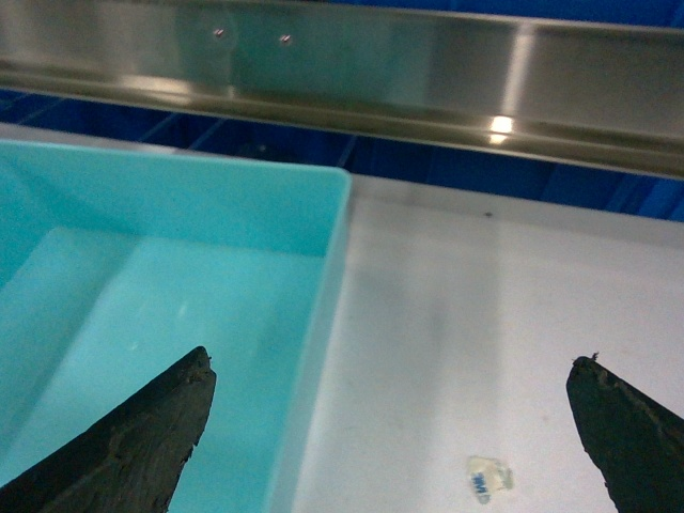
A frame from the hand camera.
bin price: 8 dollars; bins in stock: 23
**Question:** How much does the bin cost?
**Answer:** 8 dollars

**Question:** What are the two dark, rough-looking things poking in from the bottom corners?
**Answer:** The gripper's fingers

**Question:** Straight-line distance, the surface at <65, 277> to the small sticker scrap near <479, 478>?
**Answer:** 14.6 inches.

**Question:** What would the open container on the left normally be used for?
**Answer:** It is normally used for holding or storing things.

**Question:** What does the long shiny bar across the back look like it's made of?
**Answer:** Metal

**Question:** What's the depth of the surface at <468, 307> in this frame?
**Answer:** 13.9 inches.

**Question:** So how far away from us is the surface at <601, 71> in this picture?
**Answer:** 11.6 inches.

